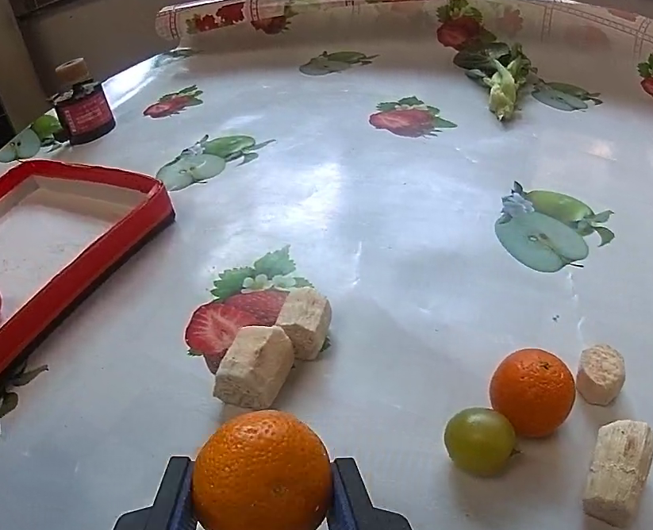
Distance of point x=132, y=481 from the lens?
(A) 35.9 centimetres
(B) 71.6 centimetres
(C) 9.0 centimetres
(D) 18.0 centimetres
D
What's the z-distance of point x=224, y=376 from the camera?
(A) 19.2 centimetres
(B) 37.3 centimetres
A
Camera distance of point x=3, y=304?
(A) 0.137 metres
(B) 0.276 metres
B
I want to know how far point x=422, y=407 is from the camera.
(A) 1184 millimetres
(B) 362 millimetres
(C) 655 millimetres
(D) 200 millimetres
D
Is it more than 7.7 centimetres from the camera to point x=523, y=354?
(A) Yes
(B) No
A
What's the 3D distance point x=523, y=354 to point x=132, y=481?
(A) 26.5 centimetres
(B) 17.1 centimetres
B
